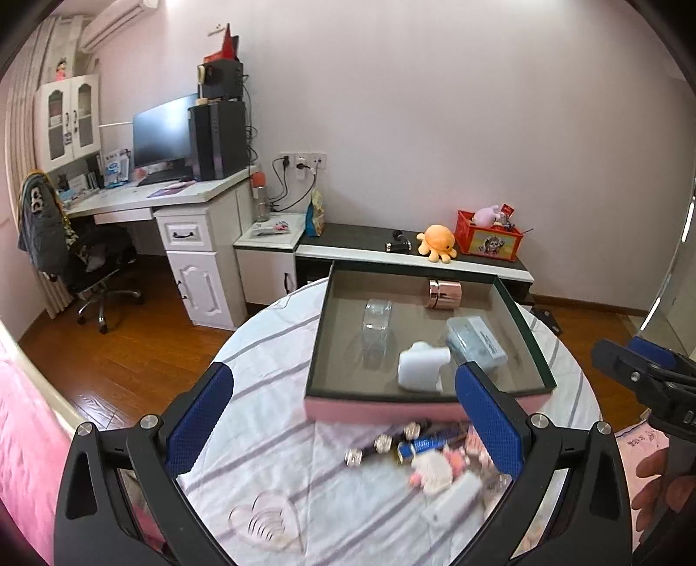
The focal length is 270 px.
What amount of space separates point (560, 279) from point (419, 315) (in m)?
1.793

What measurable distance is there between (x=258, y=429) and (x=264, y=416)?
0.056ft

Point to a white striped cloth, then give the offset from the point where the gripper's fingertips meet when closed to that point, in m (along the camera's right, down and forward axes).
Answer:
(270,392), offset (-0.080, 0.084, 0.146)

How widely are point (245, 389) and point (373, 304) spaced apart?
0.183m

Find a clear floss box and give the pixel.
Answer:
(476,344)

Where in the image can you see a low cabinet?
[392,253]

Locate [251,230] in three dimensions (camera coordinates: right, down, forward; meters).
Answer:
(-0.450, -0.280, 1.261)

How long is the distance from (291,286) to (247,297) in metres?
0.277

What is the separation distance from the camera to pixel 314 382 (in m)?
0.249

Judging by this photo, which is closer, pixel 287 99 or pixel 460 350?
pixel 460 350

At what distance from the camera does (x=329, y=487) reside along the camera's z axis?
0.194 m

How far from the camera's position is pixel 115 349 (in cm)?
107.4

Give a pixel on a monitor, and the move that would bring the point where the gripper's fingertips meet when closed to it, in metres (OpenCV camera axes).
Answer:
(161, 135), offset (-0.998, -0.870, 0.928)

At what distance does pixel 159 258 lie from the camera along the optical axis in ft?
5.764

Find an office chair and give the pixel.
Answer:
(87, 270)

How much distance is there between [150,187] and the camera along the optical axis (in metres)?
1.077

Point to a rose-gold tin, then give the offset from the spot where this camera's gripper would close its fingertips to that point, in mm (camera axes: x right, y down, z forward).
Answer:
(445, 294), offset (155, -23, 249)

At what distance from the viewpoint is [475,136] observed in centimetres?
108.3

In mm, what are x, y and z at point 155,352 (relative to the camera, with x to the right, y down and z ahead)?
(-972, 342, 1119)

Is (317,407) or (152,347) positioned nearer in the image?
(317,407)

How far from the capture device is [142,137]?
3.481ft

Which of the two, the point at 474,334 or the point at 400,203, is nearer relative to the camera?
the point at 474,334

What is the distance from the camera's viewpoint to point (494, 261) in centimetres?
118.7
